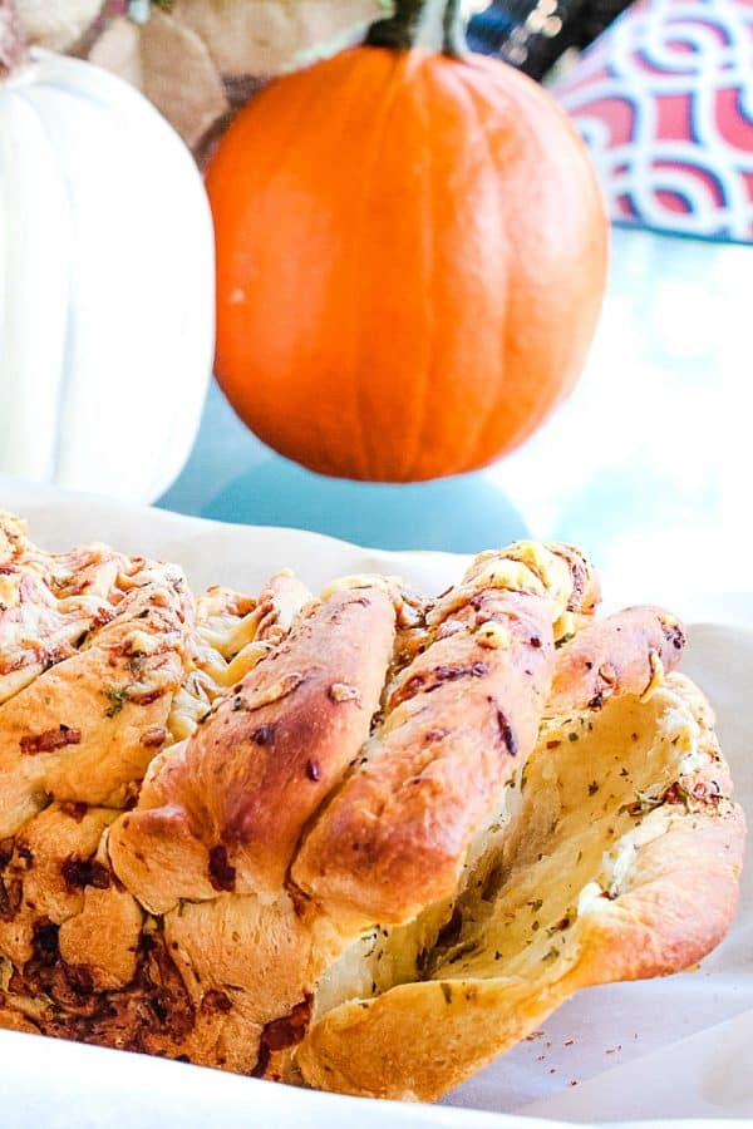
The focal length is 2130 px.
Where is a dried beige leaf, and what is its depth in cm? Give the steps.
Pixel: (166, 70)
Edge pixels: (113, 21), (220, 117)
Span in the image = √((220 - 113)² + (117 - 21)²) = 144 px
Real span ≈ 5.0 cm
Distance = focal length · real span / span in the image = 2130 · 5.0 / 144 = 74.0 cm
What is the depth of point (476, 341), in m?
0.62
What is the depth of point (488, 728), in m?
0.34
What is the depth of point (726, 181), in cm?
88.1
